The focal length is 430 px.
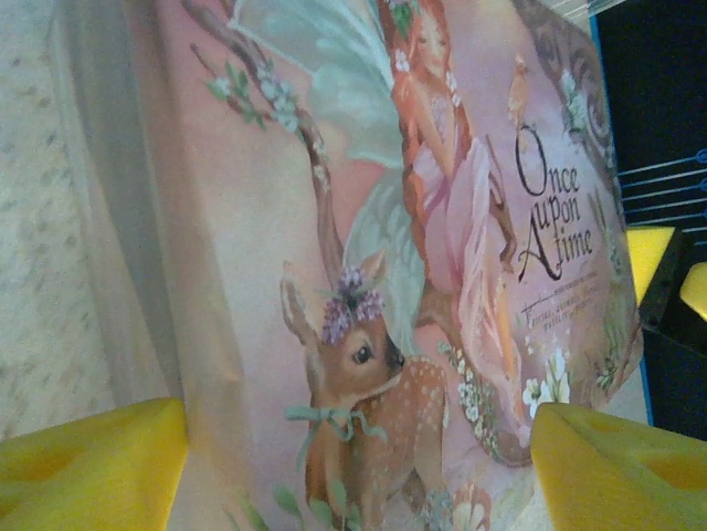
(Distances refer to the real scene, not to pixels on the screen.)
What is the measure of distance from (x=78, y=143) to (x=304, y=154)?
0.279ft

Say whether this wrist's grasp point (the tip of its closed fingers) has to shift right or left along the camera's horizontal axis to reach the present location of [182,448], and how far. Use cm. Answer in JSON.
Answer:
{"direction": "left", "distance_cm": 3.8}

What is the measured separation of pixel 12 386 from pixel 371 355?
0.325ft

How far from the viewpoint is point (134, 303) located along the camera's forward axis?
13.3 cm

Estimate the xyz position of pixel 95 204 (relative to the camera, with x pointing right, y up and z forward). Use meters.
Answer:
(-0.080, 0.019, 0.132)

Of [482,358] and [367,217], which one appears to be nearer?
[367,217]

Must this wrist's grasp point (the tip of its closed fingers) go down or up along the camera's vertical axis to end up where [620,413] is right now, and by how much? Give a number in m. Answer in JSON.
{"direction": "down", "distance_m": 0.135}

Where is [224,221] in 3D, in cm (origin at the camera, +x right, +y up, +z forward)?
(-2.4, 0.8, 8.0)

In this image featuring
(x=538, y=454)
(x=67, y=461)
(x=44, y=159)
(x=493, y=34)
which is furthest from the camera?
(x=493, y=34)

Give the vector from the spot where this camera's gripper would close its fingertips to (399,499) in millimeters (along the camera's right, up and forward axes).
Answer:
(9, -20, 5)

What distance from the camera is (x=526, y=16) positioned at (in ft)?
0.552

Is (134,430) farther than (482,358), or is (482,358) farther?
(482,358)

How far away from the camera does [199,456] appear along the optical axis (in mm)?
87

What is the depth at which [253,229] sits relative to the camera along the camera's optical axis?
0.272ft

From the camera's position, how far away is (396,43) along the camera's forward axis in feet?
0.363

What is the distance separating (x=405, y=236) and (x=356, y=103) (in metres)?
0.034

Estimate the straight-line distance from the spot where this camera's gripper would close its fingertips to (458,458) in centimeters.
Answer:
3.9

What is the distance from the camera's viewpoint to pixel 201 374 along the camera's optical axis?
0.082m

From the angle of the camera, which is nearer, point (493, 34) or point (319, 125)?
point (319, 125)

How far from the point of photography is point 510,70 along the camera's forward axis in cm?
15.6

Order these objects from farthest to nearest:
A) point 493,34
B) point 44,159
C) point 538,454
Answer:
point 493,34, point 44,159, point 538,454

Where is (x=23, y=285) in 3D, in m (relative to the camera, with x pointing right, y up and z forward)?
(-0.092, -0.006, 0.119)

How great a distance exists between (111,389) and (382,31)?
12.9 cm

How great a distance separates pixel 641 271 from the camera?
25.7cm

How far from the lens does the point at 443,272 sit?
11.6 cm

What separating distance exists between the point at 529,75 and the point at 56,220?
6.80 inches

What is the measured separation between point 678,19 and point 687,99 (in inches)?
4.03
